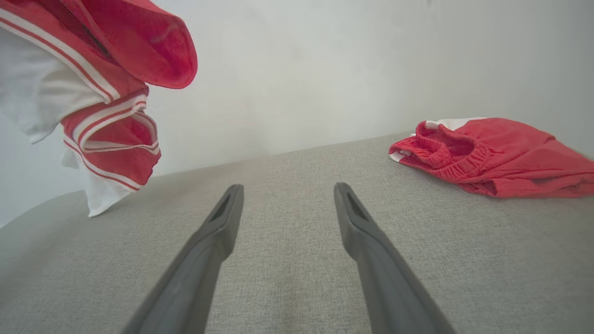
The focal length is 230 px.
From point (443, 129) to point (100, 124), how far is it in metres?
0.408

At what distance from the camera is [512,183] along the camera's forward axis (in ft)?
0.705

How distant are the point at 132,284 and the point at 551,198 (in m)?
0.422

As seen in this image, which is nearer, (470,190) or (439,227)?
(439,227)

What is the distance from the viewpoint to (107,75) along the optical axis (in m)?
0.234

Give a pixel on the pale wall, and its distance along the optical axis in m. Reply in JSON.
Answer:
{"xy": [297, 69], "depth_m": 0.496}

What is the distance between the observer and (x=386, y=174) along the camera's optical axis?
0.959 ft

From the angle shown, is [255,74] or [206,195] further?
[255,74]

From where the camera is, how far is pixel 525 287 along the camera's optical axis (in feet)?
0.499

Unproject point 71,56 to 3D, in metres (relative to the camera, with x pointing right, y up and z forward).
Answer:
(-0.222, 0.123, 0.209)

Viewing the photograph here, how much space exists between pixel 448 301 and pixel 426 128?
22.2 centimetres

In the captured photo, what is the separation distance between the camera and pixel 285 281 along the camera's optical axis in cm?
19.3

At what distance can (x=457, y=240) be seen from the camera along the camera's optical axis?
19.3cm

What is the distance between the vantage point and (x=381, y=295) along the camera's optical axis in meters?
0.065

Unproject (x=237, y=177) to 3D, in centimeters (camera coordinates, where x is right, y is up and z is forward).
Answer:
(-9.8, 1.0, 37.0)

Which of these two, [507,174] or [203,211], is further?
[203,211]

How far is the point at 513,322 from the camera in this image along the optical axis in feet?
0.450

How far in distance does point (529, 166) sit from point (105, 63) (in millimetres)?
449
